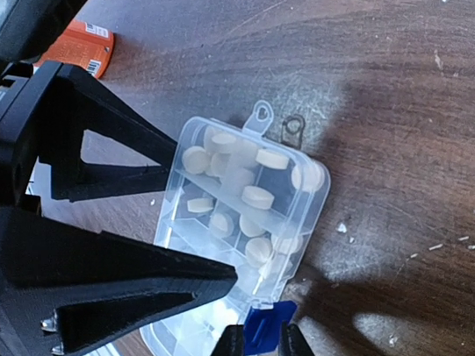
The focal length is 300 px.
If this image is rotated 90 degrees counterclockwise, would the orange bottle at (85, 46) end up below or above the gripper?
Below
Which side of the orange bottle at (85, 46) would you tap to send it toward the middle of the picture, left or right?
Left
